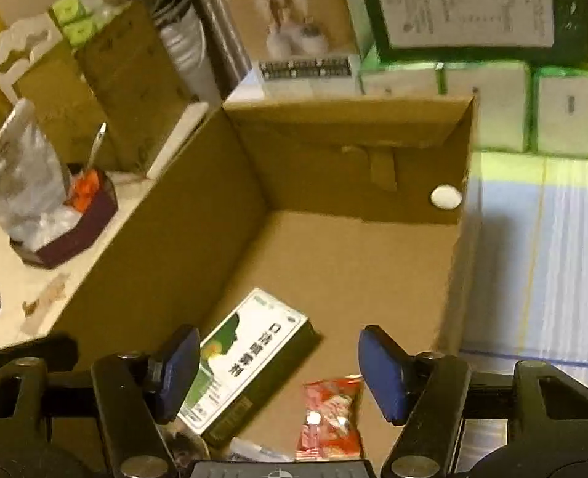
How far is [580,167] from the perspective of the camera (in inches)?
14.89

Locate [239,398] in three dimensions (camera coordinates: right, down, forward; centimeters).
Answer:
(-3.7, 11.0, 30.3)

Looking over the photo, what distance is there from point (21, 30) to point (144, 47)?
1.494 ft

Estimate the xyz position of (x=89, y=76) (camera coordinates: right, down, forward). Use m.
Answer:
(-0.506, -0.402, 1.014)

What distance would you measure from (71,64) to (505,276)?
1063 mm

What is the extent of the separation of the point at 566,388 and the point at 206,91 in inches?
65.32

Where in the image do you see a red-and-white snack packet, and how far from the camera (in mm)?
(333, 417), 290 mm

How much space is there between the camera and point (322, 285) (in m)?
0.384

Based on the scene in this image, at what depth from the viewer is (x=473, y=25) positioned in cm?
34.3

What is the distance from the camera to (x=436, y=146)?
1.057 feet

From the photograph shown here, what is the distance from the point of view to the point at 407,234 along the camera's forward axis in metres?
0.391

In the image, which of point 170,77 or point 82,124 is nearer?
point 82,124

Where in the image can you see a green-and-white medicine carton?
(250, 365)

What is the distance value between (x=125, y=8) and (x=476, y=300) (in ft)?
4.073

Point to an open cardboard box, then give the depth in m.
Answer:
(182,223), 0.351 m

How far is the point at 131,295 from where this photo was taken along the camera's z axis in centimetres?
30.9

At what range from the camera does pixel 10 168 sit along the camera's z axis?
98.1 centimetres

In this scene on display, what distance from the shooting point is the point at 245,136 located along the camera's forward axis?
0.394 meters

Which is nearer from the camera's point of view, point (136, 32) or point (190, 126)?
point (136, 32)

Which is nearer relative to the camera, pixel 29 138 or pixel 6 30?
pixel 29 138
